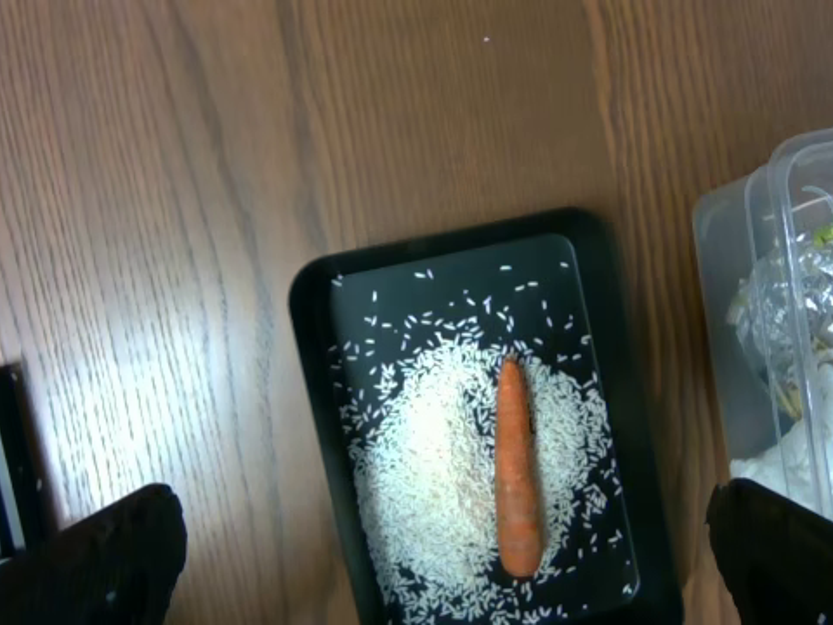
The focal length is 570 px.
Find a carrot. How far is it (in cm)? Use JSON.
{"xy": [514, 469], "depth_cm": 34.7}
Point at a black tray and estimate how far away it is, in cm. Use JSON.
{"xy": [552, 245], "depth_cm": 36.1}
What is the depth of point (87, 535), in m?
0.073
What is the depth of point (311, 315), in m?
0.347
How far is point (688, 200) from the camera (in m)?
0.373
